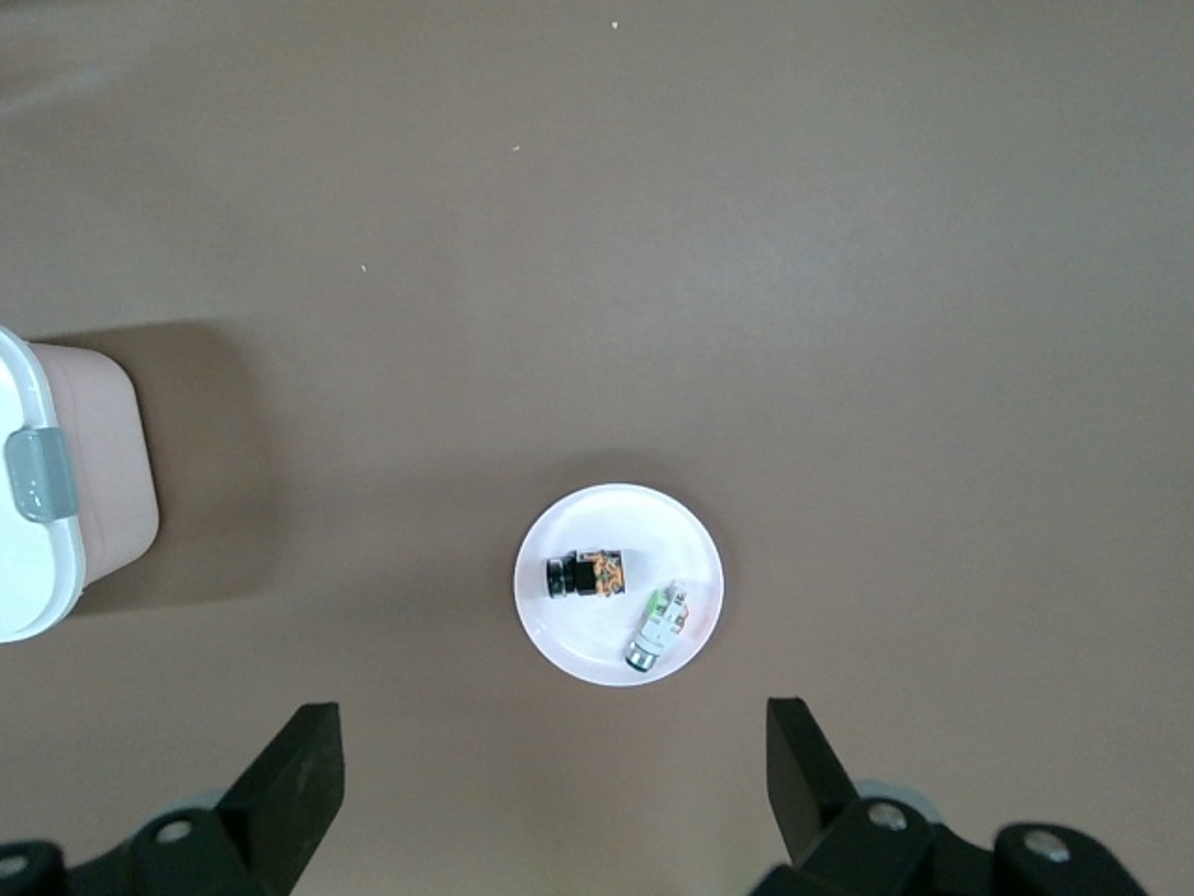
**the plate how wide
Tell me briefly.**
I'd put it at 18.6 centimetres.

